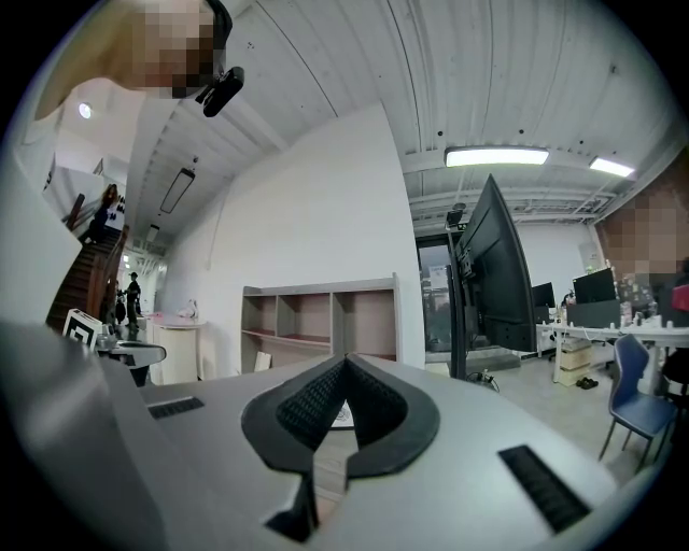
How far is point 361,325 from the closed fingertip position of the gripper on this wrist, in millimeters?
639

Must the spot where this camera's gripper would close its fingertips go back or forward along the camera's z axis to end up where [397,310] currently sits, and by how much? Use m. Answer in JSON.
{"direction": "forward", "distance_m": 0.442}

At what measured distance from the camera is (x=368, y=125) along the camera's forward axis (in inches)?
39.04

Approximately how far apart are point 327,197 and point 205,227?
2.00 metres

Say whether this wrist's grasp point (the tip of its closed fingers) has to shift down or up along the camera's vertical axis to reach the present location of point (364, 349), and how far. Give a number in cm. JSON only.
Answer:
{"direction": "down", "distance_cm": 28.1}

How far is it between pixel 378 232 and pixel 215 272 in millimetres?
1567

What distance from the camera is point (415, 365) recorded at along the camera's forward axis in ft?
1.92

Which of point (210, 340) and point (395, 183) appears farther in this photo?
point (210, 340)

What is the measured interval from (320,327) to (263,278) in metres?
0.55

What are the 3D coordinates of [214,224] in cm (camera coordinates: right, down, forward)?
(-162.6, -62.0, 161.7)

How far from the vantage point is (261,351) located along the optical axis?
35.92 inches

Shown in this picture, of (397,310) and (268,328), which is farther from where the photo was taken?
(268,328)

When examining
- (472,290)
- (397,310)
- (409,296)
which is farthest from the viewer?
(472,290)

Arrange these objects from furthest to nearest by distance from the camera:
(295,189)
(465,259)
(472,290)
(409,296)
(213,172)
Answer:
(213,172) > (295,189) > (472,290) > (465,259) > (409,296)

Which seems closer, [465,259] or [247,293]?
[465,259]

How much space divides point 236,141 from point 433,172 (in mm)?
2424

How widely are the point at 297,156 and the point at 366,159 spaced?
71.0 cm

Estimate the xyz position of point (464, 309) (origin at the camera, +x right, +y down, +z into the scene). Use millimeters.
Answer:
(722, 213, 865)

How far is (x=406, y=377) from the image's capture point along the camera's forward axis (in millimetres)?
74

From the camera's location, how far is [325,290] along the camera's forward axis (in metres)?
0.68

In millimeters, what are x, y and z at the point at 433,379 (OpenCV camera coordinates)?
(44, 53, 69)

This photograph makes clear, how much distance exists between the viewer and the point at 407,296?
661 mm

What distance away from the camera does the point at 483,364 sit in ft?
7.70

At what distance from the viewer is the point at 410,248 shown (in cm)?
70.0

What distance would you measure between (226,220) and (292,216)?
1.06 meters

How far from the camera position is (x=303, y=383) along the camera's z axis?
7.0 centimetres

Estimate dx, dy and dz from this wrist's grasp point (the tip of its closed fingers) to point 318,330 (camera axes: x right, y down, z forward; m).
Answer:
(-0.143, 0.234, 0.691)
